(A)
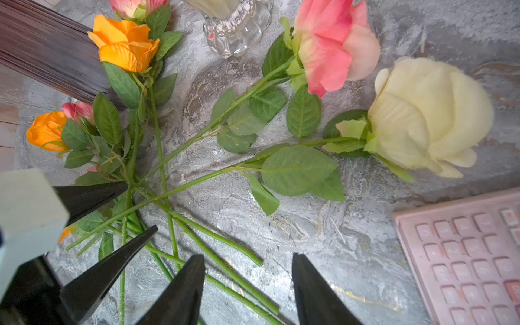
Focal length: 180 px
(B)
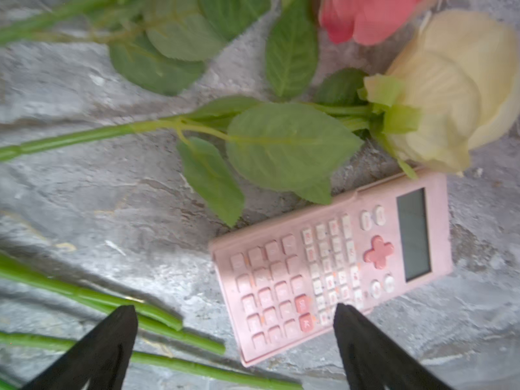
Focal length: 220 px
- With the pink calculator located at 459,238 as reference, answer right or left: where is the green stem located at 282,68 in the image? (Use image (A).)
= left
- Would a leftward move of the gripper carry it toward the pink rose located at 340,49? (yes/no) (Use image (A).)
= no
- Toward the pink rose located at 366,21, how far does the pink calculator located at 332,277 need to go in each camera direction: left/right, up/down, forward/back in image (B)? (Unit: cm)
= right by 0.1, up by 13.4, back by 3.7
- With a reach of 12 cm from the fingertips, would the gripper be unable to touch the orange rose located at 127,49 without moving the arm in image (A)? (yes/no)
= yes
